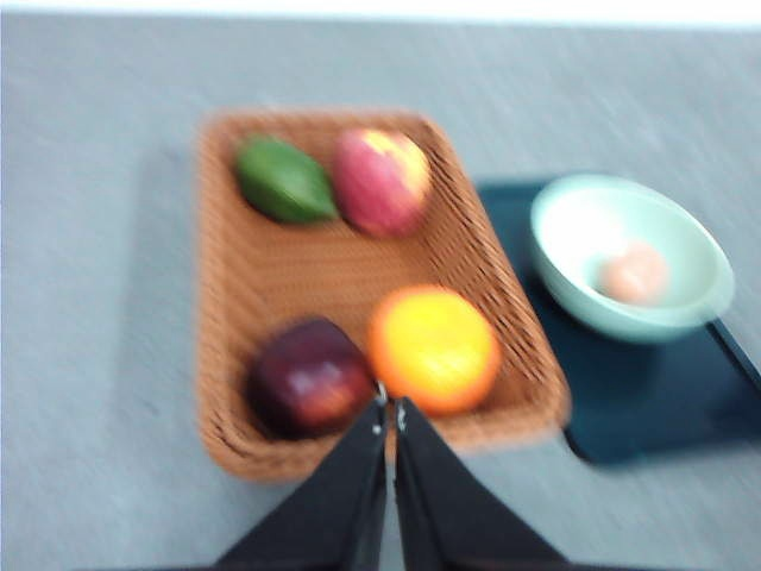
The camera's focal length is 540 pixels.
How wide is the apple at (382, 171), for grasping purposes? Answer in a sentence. Answer: The apple at (382, 171) is roughly 73 millimetres across.
Looking at this photo, what's the depth of the basket? Answer in a sentence. Answer: In this image, the depth of the basket is roughly 399 millimetres.
What's the actual width across the green avocado? Answer in a sentence. Answer: The real width of the green avocado is roughly 53 millimetres.
